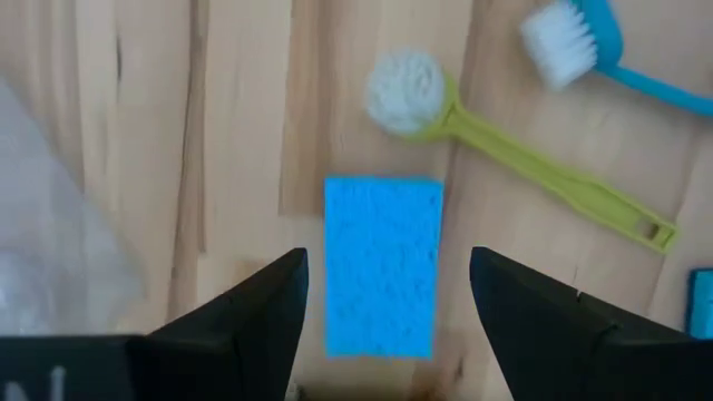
Checking: how far is pixel (x=550, y=76) from my camera right now? In metres, please. Tell me briefly.
=> That's 0.172 meters.
I need to know: is pixel (x=275, y=18) nearer the camera than pixel (x=555, y=318) is?
=> nope
For this photo, is pixel (x=275, y=48) or pixel (x=290, y=311) closer to the camera? Tell me briefly.
=> Pixel (x=290, y=311) sits closer.
please estimate depth for pixel (x=254, y=357)
In metres, please. Tell me briefly.
=> Around 0.066 meters.
In this picture, how far from the camera is pixel (x=430, y=142)? In metres, please. Tell me briefly.
=> Around 0.200 meters.
